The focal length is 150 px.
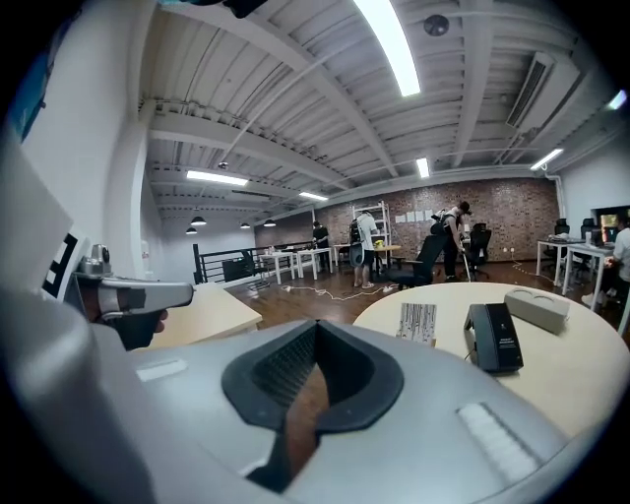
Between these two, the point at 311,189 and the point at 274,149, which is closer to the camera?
the point at 274,149

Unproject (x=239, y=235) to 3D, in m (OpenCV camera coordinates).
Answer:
(-2.991, -0.451, 5.186)

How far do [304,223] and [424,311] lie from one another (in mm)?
5397

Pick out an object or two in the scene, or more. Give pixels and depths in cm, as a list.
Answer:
- card holder [418, 324]: 29.6 cm

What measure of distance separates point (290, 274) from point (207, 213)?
377.9cm

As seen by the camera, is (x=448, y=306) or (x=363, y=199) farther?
(x=363, y=199)

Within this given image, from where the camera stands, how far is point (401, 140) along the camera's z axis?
2402mm

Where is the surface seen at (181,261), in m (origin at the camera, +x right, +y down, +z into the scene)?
(-4.813, 0.480, 4.084)

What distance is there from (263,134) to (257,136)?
0.108 m

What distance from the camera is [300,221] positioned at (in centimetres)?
553.6

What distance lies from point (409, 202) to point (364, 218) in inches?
94.44

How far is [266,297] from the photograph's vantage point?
277.5cm

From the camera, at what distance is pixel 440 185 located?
3327mm

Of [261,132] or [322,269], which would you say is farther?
[322,269]

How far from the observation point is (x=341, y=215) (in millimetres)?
5492

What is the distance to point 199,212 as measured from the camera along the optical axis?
14.502ft

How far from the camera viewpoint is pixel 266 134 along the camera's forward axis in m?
2.114

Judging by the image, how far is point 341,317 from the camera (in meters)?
1.845
